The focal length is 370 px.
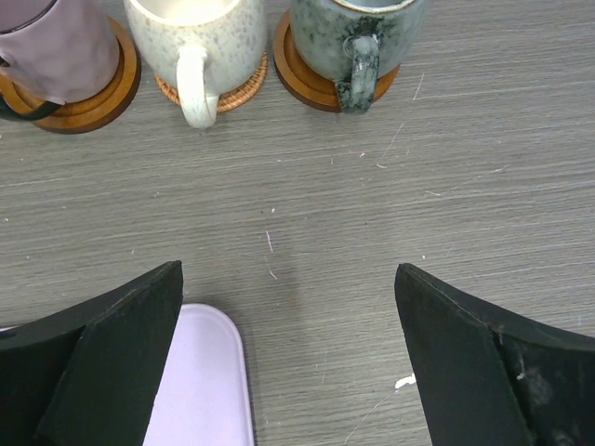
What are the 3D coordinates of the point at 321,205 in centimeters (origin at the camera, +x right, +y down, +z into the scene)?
(2.3, -1.7, 29.3)

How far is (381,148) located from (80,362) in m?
0.271

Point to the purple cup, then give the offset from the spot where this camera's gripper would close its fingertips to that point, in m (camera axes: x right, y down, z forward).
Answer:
[56, 46], offset (-0.148, -0.133, 0.081)

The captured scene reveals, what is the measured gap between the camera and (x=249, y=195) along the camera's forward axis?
292 mm

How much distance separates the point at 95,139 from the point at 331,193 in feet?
0.649

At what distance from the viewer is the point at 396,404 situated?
268mm

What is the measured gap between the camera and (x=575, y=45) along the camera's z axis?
32.6 cm

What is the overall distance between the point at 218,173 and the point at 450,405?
24.1 cm

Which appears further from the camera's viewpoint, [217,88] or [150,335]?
[217,88]

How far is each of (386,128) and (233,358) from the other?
0.721ft

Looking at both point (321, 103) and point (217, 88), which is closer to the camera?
point (217, 88)

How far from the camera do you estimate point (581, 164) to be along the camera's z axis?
1.004ft

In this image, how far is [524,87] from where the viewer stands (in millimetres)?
317

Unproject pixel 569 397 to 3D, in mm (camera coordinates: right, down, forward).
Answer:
(43, 27, 57)

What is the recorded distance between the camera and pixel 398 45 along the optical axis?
0.245m

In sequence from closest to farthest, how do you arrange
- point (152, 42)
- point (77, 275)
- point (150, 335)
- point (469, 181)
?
point (150, 335) → point (152, 42) → point (77, 275) → point (469, 181)

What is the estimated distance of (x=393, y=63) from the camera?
26.3 cm

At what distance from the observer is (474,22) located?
327mm
